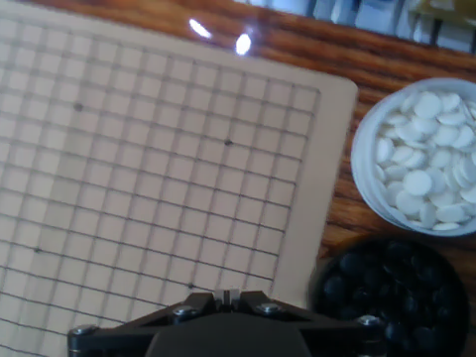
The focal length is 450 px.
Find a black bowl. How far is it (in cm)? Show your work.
Position in the image: (391, 297)
Edge pixels: (336, 258), (466, 337)
Apparent size = sqrt((466 - 336)^2 + (337 - 258)^2) = 152 px
True size ≈ 12.1 cm
Distance from the camera = focal length * true size / apparent size = 450 * 12.1 / 152 = 35.8 cm
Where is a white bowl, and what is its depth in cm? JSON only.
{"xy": [439, 154], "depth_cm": 37.0}
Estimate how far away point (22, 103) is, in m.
0.41
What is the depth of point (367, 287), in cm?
36.6
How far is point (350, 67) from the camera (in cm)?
41.4
